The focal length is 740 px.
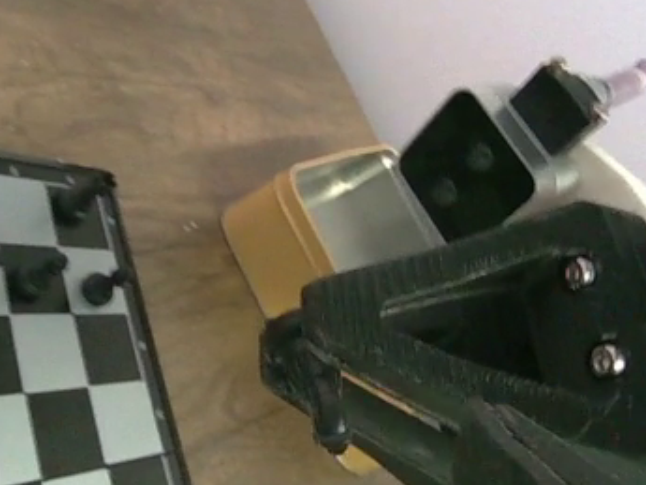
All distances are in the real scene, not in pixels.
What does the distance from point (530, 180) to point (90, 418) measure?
0.191 metres

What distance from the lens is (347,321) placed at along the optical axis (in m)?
0.154

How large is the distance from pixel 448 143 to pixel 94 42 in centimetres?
27.4

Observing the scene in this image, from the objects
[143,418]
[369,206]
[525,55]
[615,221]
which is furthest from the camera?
[525,55]

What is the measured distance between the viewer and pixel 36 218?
0.311 metres

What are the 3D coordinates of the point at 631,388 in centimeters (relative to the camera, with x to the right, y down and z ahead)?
(6.1, 2.9, 15.8)

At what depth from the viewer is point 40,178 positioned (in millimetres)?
323

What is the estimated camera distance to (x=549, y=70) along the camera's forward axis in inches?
8.84

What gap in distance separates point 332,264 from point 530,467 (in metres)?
0.344

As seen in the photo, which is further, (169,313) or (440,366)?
(169,313)

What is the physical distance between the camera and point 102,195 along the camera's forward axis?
0.352 metres

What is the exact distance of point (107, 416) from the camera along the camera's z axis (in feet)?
0.985

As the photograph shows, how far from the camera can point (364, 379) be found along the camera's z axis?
0.504 ft

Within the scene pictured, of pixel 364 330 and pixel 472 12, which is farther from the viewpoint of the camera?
pixel 472 12

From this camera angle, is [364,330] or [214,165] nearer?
[364,330]

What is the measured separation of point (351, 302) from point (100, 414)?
180 mm

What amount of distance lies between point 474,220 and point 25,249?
0.183 metres

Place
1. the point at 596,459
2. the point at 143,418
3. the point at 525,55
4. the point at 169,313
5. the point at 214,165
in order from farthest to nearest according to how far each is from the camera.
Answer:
the point at 525,55 > the point at 214,165 > the point at 169,313 > the point at 143,418 > the point at 596,459

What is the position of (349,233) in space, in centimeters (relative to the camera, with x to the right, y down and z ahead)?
(1.9, -0.8, 59.2)

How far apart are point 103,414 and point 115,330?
0.040 meters

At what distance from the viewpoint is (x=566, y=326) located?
175 millimetres

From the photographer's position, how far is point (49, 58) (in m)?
0.388

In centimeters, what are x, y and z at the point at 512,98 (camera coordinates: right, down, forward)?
(5.7, -4.4, 23.1)
